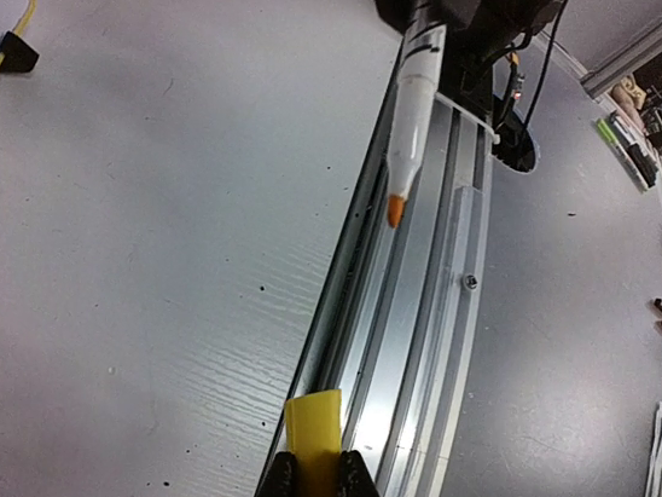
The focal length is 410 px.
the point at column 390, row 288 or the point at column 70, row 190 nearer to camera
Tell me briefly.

The closer one is the point at column 70, row 190.

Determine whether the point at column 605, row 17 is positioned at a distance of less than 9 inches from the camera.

no

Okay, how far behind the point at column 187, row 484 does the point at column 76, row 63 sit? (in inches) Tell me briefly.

About 2.0 inches.

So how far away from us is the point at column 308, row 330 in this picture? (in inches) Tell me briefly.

It's 9.3 inches away.

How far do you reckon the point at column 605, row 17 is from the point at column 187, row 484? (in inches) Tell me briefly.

Around 29.2 inches, point to point.

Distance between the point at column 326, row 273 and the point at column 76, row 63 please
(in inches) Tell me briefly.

Approximately 8.9 inches.

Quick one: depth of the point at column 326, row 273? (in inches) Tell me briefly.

I'd estimate 10.0 inches.

